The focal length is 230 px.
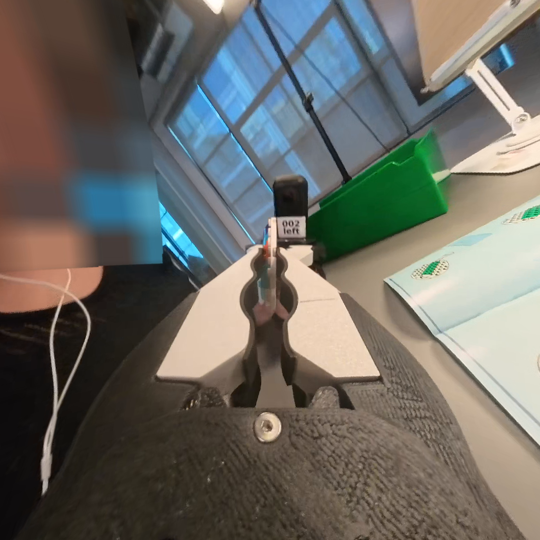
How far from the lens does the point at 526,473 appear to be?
0.279ft

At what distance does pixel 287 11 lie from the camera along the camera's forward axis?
7.110 feet

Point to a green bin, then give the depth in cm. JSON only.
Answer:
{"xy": [380, 204], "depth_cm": 34.7}

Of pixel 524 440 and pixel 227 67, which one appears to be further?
pixel 227 67

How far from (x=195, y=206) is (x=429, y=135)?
130.82 inches

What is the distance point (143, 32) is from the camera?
2119 millimetres

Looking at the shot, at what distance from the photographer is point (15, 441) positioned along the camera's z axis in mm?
137

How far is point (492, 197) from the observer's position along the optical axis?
273 mm

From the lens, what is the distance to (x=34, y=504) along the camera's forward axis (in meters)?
0.13

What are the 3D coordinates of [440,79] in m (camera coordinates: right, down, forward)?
(0.298, -0.333, 0.396)

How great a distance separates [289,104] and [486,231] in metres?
2.96

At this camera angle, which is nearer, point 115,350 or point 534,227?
point 534,227

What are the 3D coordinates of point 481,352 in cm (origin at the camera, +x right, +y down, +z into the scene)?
(12.0, 4.7, 12.8)

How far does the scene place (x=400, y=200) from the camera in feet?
1.08

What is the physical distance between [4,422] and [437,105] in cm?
300.0

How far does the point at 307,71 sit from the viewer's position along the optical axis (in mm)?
2317

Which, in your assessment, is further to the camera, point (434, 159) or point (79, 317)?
point (434, 159)

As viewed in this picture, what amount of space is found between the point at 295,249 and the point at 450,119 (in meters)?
2.76

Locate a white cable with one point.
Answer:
[58,336]
